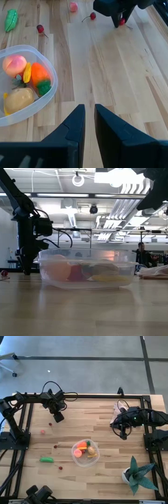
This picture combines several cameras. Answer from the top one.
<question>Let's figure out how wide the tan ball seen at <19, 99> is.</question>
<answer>0.040 meters.</answer>
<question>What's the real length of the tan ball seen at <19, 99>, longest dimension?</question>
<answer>0.058 meters.</answer>
